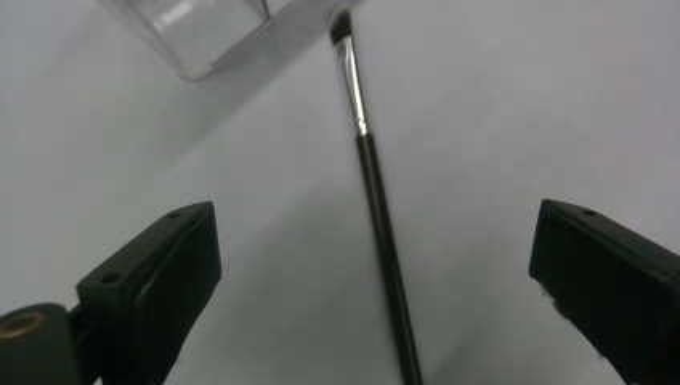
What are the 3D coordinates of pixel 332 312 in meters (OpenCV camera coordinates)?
(-0.003, 0.047, 0.137)

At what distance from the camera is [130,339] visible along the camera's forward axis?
2.29 inches

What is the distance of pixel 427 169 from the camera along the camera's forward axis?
0.466ft

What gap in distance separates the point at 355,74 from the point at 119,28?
101 millimetres

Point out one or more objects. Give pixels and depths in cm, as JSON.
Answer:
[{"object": "brush", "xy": [384, 241], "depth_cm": 13.8}]

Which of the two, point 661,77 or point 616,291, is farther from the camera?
point 661,77

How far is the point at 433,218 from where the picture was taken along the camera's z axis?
0.14 metres

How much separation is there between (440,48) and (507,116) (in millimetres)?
40

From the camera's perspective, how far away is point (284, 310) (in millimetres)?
137

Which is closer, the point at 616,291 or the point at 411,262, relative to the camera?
the point at 616,291

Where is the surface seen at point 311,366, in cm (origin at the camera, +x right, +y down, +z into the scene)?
(-1.1, 6.8, 13.5)

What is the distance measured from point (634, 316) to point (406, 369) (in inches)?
3.49

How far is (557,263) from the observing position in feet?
0.28

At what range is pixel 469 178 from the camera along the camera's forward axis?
0.14m

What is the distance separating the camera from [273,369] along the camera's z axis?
5.31 inches

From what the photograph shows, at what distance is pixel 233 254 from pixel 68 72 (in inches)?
4.01

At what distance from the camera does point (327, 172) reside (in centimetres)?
14.1
